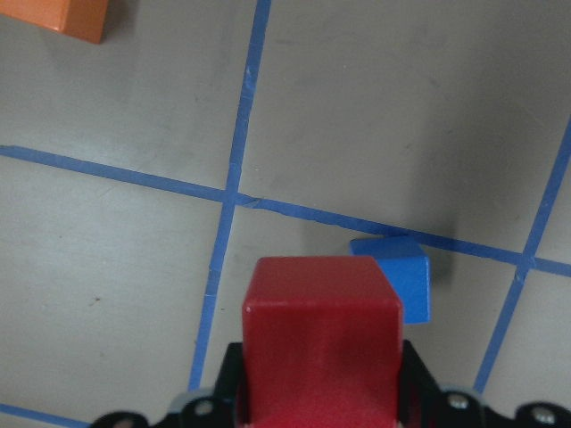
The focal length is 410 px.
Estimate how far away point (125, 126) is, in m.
0.313
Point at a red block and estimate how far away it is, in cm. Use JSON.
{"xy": [322, 316], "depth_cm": 13.0}
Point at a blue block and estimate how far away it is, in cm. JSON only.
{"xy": [403, 262], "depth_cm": 27.4}
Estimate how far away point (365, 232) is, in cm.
32.3
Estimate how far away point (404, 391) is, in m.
0.134
